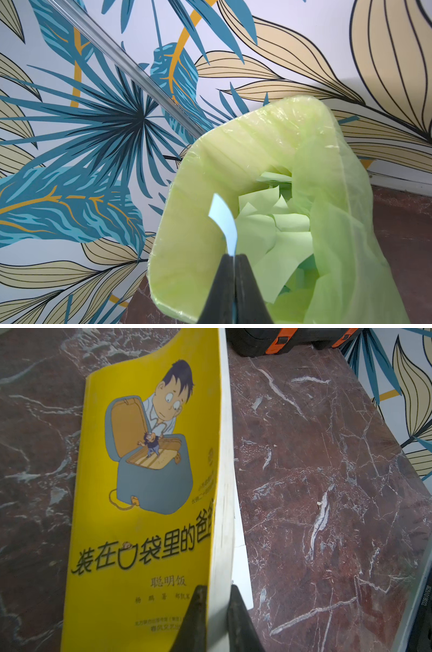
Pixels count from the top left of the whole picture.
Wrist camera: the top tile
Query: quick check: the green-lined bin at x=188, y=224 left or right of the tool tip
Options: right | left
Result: left
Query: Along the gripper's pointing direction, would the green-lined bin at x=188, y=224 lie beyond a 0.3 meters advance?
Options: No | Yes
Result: No
